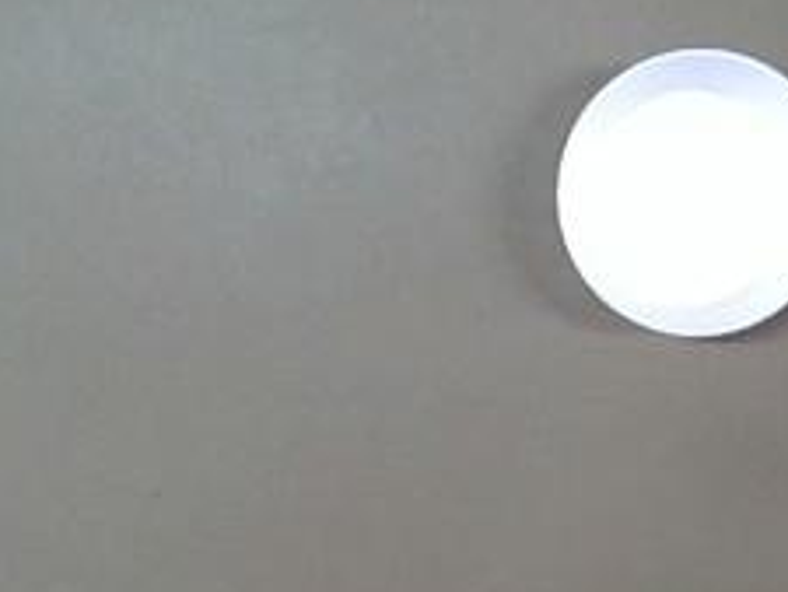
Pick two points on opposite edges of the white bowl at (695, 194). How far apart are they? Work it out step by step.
Actual size ≈ 12.4 cm
Edge pixels: (698, 50), (698, 338)
Apparent size = 338 - 50 = 288 px
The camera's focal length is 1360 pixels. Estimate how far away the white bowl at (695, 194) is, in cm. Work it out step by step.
Distance = focal length × actual size / apparent size = 1360 × 12.4 / 288 = 58.6 cm
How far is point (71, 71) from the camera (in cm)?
62.2
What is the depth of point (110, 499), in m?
0.66
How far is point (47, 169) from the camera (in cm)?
63.0
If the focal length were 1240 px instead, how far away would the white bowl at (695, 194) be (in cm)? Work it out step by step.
Distance = focal length × actual size / apparent size = 1240 × 12.4 / 288 = 53.4 cm
